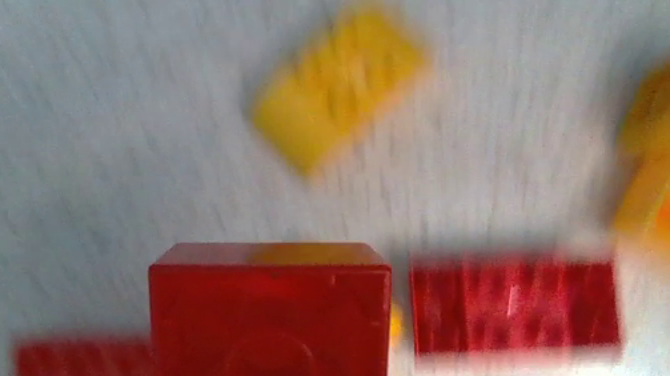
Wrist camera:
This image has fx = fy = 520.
> Which side of the yellow brick at column 315, row 103, left or right, should a spoon go if it must sit between the yellow brick at column 315, row 103 and the red two-by-four plastic brick at column 501, row 303 in the picture?
right
> To get the red rectangular plastic brick at column 271, row 340 sharp after focusing on the red two-by-four plastic brick at column 501, row 303, would the focus have to move farther out?
no
> If the red two-by-four plastic brick at column 501, row 303 were pushed toward the left edge of the photo, would it get horizontally farther from the red rectangular plastic brick at column 271, row 340?
no
> If the two objects were actually the same size, which would look smaller in the image, the red rectangular plastic brick at column 271, row 340 or the yellow brick at column 315, row 103?
the yellow brick
